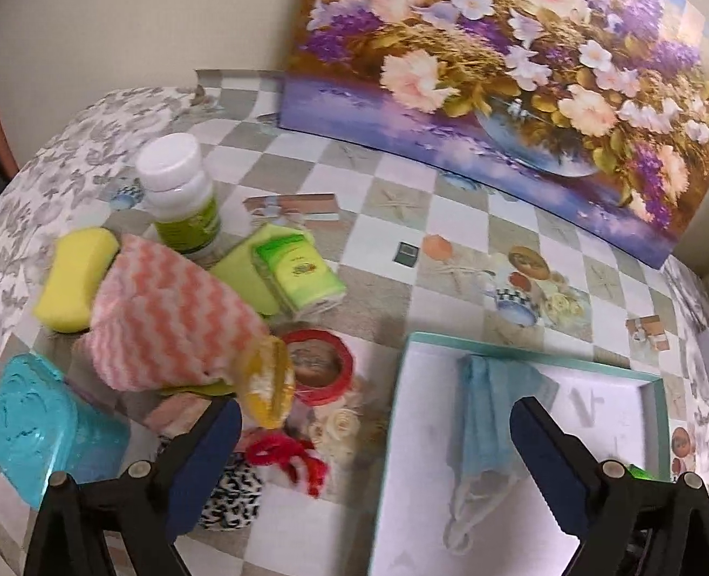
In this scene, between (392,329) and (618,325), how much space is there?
26.8cm

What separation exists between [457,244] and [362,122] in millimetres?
185

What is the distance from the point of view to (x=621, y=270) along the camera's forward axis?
331 mm

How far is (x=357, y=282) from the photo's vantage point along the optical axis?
27.6 cm

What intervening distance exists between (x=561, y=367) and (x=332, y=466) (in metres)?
0.20

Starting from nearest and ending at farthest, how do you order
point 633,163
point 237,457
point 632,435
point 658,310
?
point 237,457, point 632,435, point 633,163, point 658,310

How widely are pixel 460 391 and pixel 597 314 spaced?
19.9 centimetres

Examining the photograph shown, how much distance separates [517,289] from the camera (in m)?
0.29

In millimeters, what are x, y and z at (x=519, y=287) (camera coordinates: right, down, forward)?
(159, -2, 293)

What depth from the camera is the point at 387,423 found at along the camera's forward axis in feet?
0.71

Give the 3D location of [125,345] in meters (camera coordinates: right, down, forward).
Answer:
(-0.140, 0.032, 0.166)

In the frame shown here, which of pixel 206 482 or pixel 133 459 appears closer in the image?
pixel 206 482

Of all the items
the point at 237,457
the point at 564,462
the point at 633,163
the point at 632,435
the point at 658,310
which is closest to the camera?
the point at 564,462

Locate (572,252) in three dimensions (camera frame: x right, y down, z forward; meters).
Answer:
(0.256, -0.045, 0.331)

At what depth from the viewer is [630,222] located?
1.081ft

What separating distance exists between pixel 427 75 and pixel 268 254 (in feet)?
0.86

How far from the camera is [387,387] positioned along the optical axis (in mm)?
232

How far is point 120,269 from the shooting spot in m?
0.17

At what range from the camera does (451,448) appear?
0.682 ft

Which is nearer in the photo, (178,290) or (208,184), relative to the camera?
(178,290)

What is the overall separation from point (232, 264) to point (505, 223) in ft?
0.93

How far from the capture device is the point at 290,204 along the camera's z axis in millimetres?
315

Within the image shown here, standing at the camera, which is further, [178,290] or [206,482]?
[178,290]
